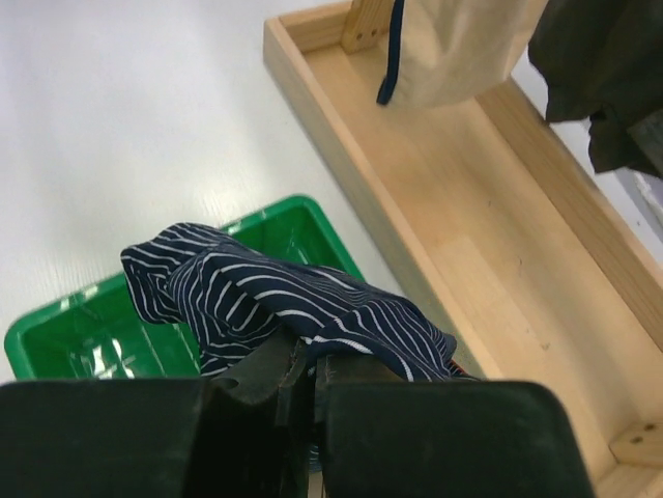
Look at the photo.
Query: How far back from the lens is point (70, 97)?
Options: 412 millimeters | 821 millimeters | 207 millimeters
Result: 412 millimeters
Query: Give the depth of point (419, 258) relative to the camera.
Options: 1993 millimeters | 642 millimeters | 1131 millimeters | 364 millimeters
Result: 364 millimeters
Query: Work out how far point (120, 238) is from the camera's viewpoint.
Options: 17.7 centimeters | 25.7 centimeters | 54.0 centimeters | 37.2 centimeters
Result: 37.2 centimeters
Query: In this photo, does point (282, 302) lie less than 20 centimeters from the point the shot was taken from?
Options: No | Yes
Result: Yes
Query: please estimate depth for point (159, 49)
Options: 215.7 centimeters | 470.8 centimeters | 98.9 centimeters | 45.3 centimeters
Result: 45.3 centimeters
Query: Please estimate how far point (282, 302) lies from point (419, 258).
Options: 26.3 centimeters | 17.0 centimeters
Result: 26.3 centimeters
